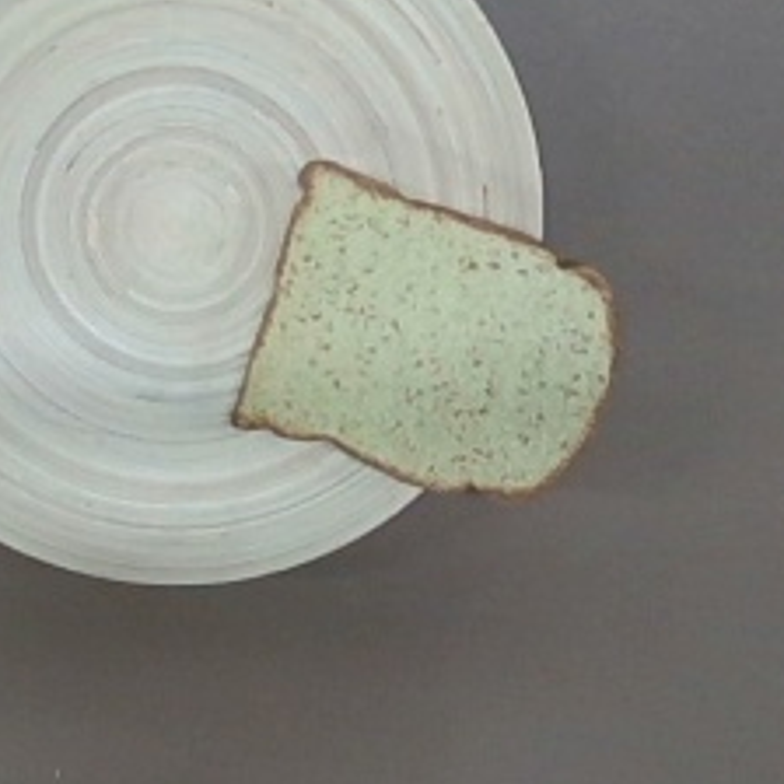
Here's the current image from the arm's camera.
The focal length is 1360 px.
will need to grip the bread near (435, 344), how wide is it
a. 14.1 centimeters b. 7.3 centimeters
a.
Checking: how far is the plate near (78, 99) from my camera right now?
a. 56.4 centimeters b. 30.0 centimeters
a.
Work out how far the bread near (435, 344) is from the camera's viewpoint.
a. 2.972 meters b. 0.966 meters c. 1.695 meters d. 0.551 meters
d.
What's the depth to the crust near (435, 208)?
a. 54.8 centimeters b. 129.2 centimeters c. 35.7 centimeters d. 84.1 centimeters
a.
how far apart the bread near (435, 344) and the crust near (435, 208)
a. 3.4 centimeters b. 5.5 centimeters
b.
